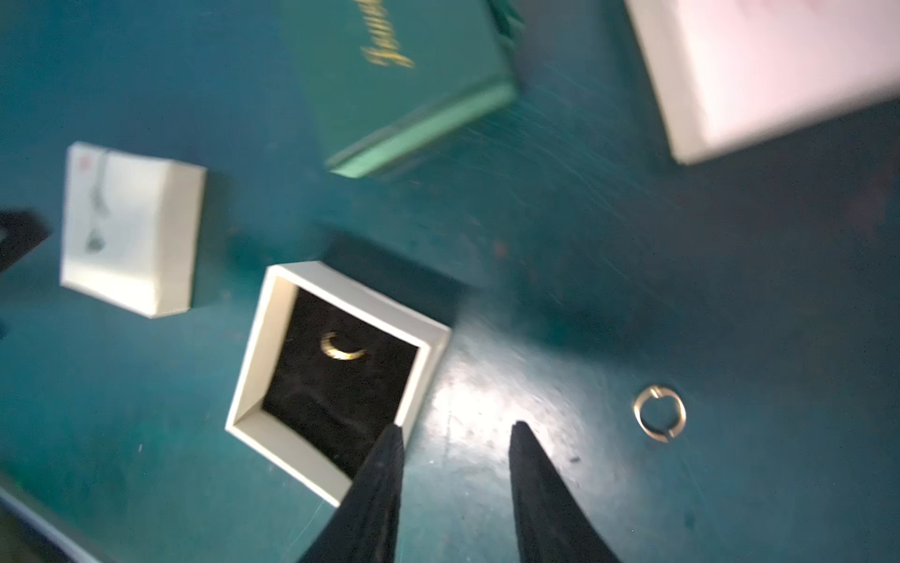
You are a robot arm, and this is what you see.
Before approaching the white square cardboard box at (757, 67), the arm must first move nine centimetres right and ten centimetres up.
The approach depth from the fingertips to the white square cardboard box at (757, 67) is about five centimetres.
